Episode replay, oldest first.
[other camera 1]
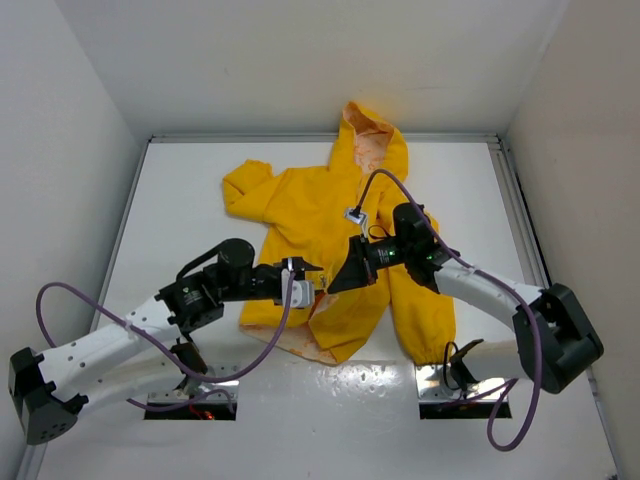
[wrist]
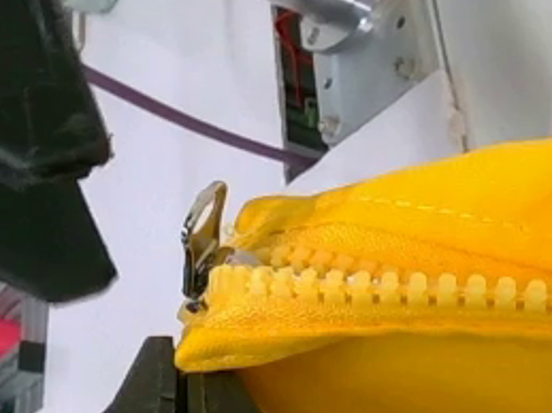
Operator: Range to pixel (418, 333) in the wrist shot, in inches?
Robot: Roughly 5.2 in.
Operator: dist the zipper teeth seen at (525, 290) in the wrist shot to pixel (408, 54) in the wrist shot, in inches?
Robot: Roughly 12.6 in.
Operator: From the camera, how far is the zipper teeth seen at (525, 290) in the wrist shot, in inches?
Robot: Roughly 5.2 in.
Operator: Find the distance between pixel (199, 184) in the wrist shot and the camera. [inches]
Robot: Roughly 23.5 in.
